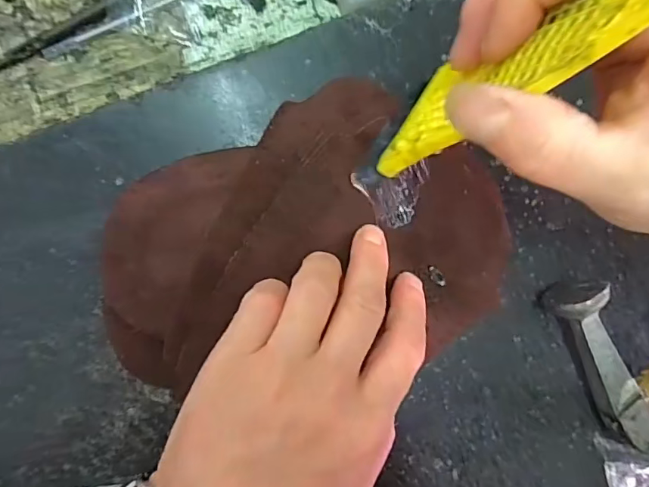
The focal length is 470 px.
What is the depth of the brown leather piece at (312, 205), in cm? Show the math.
Edges: (103, 238), (510, 238)
Actual size ≈ 18.6 cm
Size in the image = 510 − 103 = 407 px
Depth = focal length × actual size / size in the image = 470 × 18.6 / 407 = 21.5 cm
